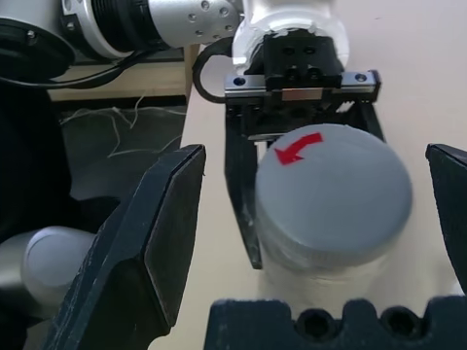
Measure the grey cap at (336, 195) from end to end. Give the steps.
Physical size: about 5.0 cm
Edge pixels: (256, 195), (411, 195)
Size in pixels = 411 - 256 = 155 px
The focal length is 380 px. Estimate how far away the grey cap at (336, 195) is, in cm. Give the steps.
Distance = focal length * physical size / size in pixels = 380 * 5.0 / 155 = 12.3 cm
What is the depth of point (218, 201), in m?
0.325
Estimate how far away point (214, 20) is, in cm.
27.7
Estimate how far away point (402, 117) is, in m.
0.401
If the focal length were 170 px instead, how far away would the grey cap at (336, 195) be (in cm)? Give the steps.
Distance = focal length * physical size / size in pixels = 170 * 5.0 / 155 = 5.5 cm
